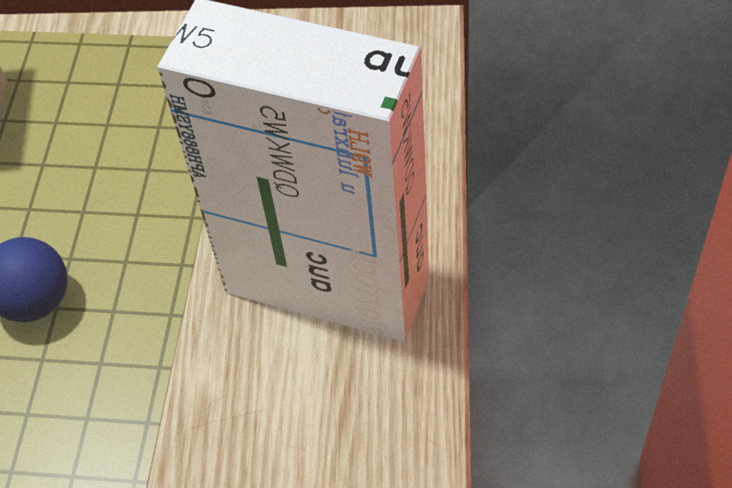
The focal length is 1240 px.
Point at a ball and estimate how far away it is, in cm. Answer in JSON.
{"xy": [30, 279], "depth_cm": 56.1}
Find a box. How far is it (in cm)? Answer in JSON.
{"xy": [305, 162], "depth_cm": 47.7}
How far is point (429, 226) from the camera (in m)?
0.607
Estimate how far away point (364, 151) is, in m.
0.458
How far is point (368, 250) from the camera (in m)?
0.515
